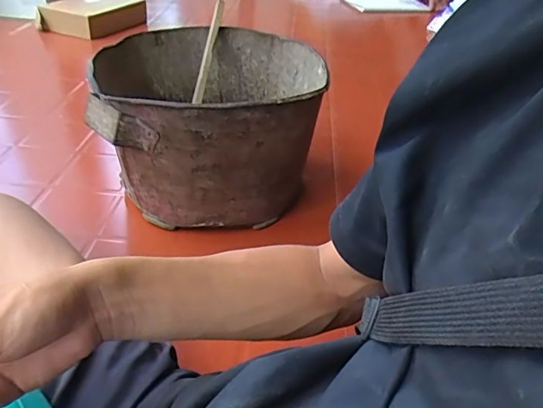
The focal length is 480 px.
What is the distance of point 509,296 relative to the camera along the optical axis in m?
0.162

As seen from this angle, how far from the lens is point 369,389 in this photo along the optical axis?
24.8 cm

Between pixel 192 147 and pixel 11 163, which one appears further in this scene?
pixel 11 163

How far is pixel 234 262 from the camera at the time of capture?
0.385 meters

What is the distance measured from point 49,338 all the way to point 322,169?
68.5cm

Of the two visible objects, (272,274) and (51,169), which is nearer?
(272,274)

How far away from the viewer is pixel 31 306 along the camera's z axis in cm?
26.6

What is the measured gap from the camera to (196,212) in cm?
71.1

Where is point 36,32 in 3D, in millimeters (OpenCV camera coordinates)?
(-752, -541, 1559)

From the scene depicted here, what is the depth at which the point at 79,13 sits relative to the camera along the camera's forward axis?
1.533 m

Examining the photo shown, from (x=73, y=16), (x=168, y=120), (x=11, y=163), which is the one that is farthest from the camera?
(x=73, y=16)

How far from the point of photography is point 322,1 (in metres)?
2.216

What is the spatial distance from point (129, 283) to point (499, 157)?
0.236 meters

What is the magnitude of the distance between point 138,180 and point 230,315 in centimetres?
39.3

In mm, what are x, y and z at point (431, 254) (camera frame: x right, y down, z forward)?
(73, 24, 223)

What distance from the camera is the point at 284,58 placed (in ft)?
2.833

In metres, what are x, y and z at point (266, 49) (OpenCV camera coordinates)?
(-0.011, -0.275, 0.894)

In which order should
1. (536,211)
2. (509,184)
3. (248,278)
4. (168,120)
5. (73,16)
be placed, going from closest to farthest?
(536,211), (509,184), (248,278), (168,120), (73,16)

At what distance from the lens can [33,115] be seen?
1.029m

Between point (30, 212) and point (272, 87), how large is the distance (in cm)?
52.4

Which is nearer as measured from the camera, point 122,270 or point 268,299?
point 122,270

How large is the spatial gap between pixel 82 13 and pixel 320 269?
55.85 inches

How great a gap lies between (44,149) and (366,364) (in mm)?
885
